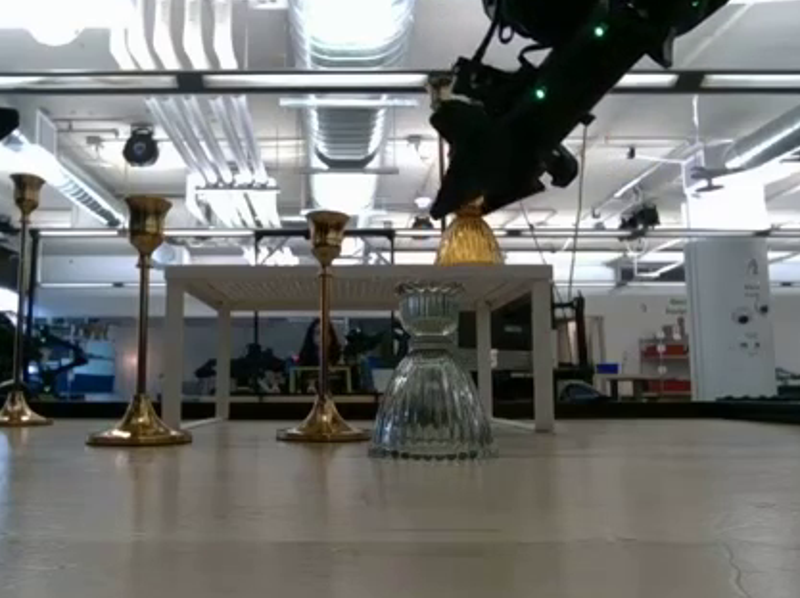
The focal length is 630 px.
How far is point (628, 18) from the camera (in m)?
0.46
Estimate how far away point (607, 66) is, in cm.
47.4
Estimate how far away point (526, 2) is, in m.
0.50
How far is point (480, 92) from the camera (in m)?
0.54
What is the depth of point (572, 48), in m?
0.48
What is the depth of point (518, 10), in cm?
50.4
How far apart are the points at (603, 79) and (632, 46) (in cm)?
2.8
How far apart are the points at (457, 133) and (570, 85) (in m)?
0.10
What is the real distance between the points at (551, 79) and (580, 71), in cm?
2.2
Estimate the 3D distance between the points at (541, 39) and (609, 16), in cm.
6.9
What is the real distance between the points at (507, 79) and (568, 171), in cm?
11.2
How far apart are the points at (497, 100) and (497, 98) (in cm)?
0.2
